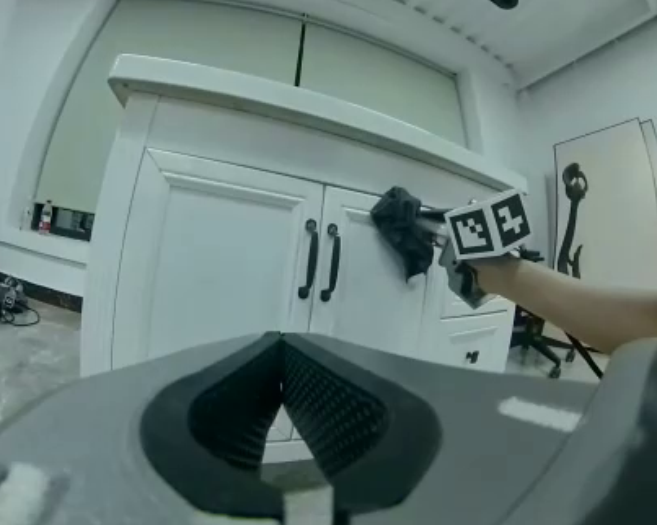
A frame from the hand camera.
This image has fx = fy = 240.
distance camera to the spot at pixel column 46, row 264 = 32in
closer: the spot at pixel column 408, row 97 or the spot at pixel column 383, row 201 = the spot at pixel column 383, row 201
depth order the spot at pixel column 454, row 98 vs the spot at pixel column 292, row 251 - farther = the spot at pixel column 454, row 98
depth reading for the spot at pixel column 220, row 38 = 48in
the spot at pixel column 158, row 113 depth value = 10in
